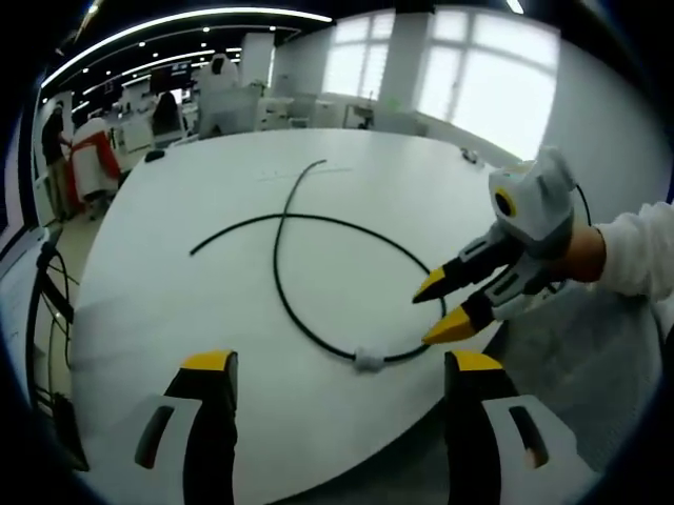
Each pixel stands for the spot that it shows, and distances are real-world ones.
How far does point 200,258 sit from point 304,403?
25.9 centimetres

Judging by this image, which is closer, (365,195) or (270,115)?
(365,195)

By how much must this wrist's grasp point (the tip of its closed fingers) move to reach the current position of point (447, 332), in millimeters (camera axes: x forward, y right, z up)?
(50, 88, -9)

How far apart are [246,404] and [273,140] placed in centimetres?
92.6

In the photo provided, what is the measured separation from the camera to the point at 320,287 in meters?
0.301

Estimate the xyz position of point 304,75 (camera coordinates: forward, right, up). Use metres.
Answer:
(3.801, -0.776, 4.010)

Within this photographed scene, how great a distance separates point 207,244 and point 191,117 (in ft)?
10.414

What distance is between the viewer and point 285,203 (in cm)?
45.0

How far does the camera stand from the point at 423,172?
2.562ft

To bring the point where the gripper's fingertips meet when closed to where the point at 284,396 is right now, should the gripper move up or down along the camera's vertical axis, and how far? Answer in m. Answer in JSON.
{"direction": "down", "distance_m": 0.085}

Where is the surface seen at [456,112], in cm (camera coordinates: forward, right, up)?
(194.4, 135.9, 164.0)

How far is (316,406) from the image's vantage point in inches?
7.21

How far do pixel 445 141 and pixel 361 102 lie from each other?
164.2cm

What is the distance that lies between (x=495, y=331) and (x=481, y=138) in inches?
96.71

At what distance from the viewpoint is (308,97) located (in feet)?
8.122

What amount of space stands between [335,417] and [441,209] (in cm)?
54.3

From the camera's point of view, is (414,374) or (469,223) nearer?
(414,374)

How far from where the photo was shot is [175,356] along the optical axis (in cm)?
18.4

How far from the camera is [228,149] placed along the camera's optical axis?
2.284ft

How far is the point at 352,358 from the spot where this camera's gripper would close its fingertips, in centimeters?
12.3

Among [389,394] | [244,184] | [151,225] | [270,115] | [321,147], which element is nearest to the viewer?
[389,394]

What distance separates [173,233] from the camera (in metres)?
0.331

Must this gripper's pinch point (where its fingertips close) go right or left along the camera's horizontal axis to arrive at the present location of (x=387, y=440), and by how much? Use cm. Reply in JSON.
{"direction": "right", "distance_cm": 4.4}

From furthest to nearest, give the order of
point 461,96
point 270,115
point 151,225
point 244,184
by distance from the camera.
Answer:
1. point 270,115
2. point 461,96
3. point 244,184
4. point 151,225

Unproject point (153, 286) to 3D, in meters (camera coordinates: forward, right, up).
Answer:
(0.241, -0.274, -0.049)

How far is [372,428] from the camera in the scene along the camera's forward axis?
17.0cm

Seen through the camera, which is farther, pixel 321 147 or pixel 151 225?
pixel 321 147
